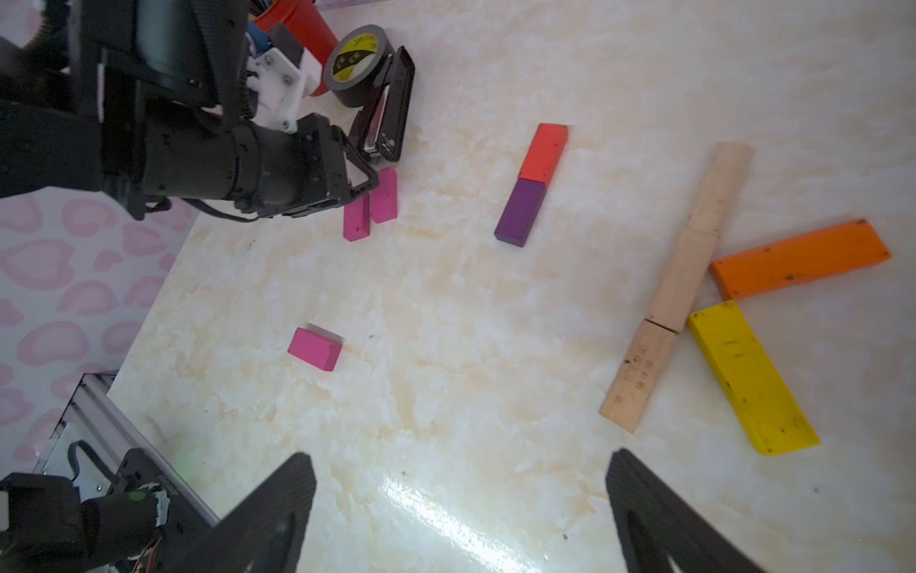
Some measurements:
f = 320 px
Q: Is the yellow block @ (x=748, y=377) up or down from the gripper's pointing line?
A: Down.
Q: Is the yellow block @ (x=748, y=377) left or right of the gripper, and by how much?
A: Right 19.5 cm.
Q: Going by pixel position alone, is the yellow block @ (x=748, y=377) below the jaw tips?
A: No.
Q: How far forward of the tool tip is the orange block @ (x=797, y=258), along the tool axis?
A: 14.6 cm.
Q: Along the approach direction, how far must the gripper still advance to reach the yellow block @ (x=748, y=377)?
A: 10.5 cm.
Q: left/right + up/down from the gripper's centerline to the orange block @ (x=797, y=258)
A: Right 23.6 cm / up 0.6 cm.
